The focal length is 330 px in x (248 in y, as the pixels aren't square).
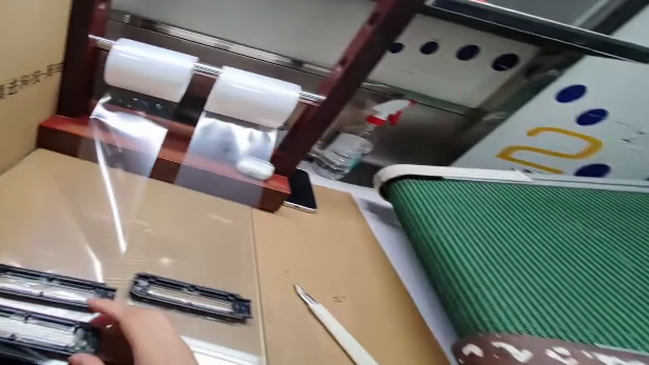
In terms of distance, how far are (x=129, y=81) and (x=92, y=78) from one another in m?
0.102

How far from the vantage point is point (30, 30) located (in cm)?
26.4

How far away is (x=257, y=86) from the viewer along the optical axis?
427 mm

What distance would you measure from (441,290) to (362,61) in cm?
36.5

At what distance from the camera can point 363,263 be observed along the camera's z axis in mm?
542

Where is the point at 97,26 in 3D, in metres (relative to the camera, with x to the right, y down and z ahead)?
(-0.284, -0.279, 0.340)

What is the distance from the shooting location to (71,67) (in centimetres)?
35.2

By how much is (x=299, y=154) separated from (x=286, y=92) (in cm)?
13.2

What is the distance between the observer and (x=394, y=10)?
40.1cm

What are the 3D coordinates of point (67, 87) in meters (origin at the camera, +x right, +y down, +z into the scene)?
(-0.362, -0.183, 0.374)

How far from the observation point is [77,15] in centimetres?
30.5

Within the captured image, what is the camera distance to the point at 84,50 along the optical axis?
34.2 centimetres

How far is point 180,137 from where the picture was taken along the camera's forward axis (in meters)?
0.466

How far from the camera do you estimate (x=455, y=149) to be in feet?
2.716

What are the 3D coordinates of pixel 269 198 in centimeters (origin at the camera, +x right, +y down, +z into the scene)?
(-7.9, 3.4, 51.9)
